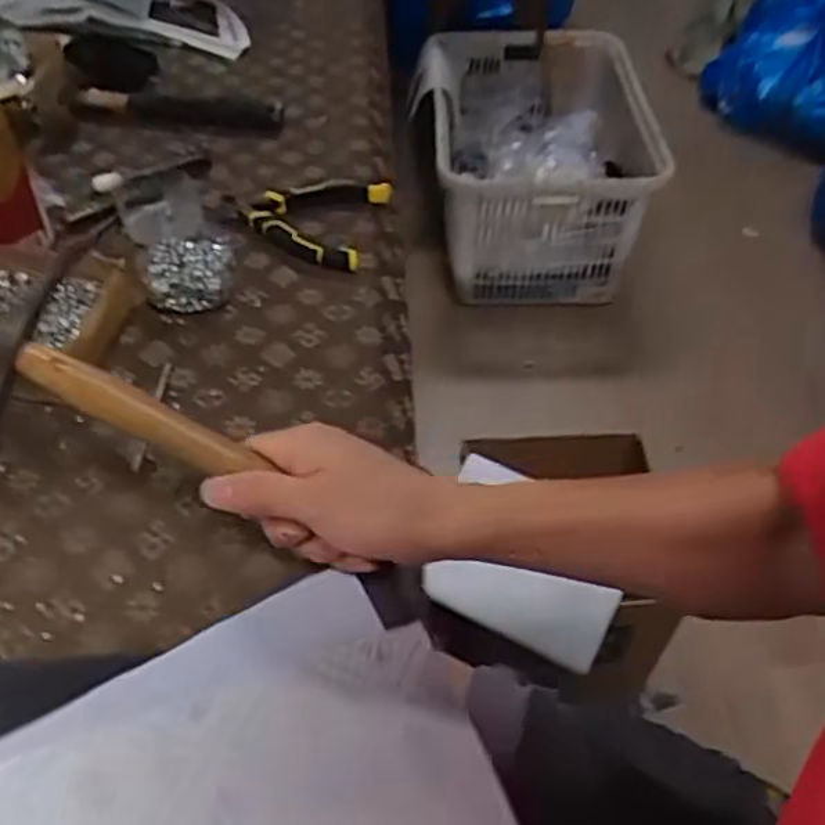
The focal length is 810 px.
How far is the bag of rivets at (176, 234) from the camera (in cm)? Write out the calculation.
Edges: (156, 178), (204, 311)
Real size ≈ 12.0 cm
Apparent size = sqrt((204 - 156)^2 + (311 - 178)^2) = 141 px
Distance from the camera = focal length * real size / apparent size = 810 * 12.0 / 141 = 68.9 cm
